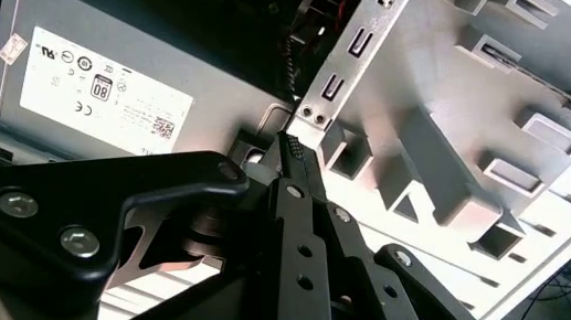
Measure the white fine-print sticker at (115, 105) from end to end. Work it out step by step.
Actual size ≈ 7.7 cm
Endpoints: (27, 65), (178, 133)
Size in pixels = sqrt((178 - 27)^2 + (133 - 65)^2) = 166 px
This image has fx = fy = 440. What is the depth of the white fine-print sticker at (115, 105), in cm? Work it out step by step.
Depth = focal length * actual size / size in pixels = 440 * 7.7 / 166 = 20.4 cm
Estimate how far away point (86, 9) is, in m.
0.191
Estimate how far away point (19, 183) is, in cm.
8.2
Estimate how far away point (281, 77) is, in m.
0.233
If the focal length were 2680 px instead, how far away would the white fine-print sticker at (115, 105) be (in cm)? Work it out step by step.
Depth = focal length * actual size / size in pixels = 2680 * 7.7 / 166 = 124.3 cm
